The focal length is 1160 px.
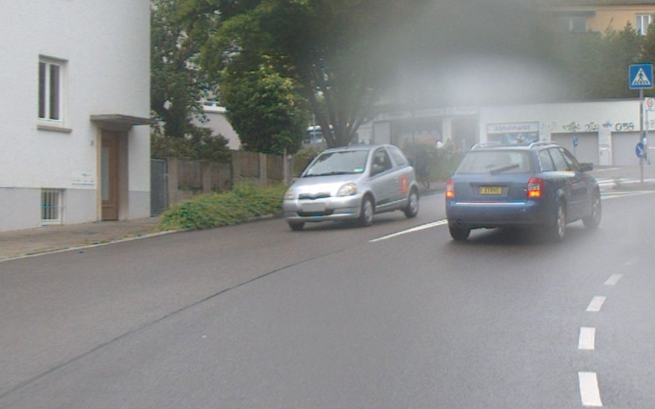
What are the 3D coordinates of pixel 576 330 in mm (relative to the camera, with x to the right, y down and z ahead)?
(2038, 987, 9563)

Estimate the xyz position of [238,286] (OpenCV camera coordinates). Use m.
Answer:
(-0.94, 0.83, 12.41)

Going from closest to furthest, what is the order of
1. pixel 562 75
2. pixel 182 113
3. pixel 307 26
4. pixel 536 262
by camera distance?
1. pixel 536 262
2. pixel 307 26
3. pixel 182 113
4. pixel 562 75

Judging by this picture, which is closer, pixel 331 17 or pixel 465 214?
pixel 465 214

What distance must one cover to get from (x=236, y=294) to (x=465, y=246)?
18.5 ft

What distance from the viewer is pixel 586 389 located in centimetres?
735

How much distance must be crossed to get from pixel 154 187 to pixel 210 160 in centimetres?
435

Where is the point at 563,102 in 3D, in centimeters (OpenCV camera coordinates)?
(1211, -499, 5926)

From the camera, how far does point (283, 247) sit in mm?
17879

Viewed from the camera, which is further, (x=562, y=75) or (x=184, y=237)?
(x=562, y=75)

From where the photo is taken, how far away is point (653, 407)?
22.8ft

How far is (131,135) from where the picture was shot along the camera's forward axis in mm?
29310

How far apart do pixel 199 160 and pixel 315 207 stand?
12611mm

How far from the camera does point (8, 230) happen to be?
2458 centimetres

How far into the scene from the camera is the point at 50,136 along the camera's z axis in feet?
85.4

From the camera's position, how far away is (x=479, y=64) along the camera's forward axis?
66.4 m

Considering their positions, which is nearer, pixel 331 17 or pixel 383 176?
pixel 383 176

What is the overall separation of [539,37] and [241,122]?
2846cm

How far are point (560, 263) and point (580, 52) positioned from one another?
52.8 meters

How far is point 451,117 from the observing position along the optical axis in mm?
61572

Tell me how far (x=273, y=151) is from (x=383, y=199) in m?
19.9

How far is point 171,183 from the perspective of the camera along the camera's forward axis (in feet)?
104

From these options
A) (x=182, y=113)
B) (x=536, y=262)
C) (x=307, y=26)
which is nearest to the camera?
(x=536, y=262)
